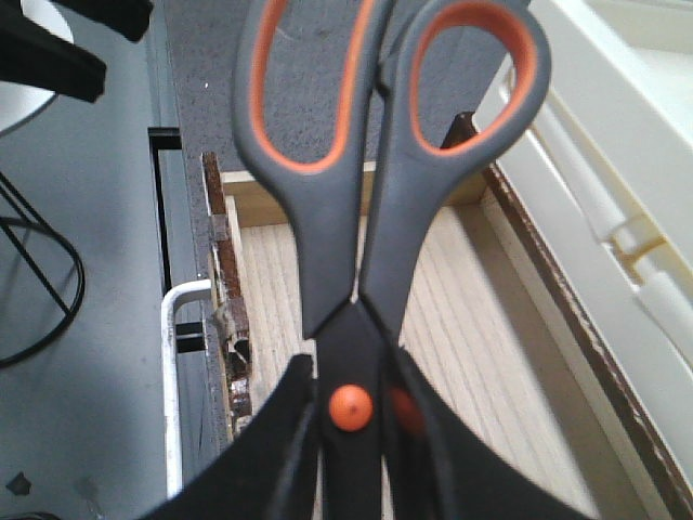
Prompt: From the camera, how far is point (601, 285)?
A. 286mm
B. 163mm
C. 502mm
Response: A

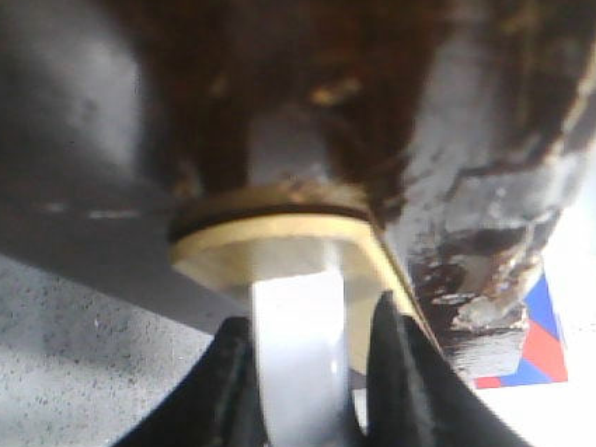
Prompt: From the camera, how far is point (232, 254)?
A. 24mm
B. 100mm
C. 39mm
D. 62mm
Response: B

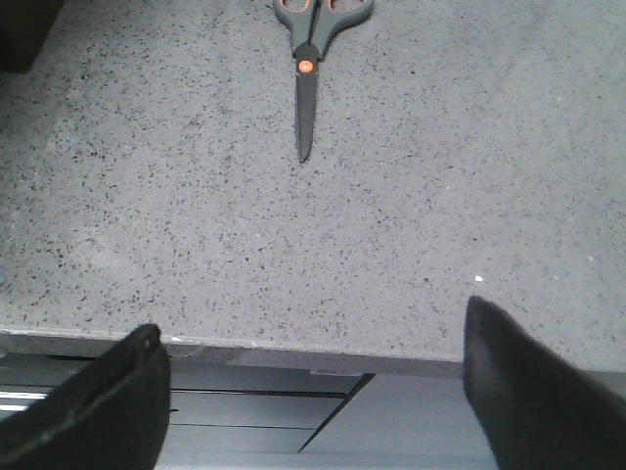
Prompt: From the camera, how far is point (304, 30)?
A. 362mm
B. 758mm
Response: A

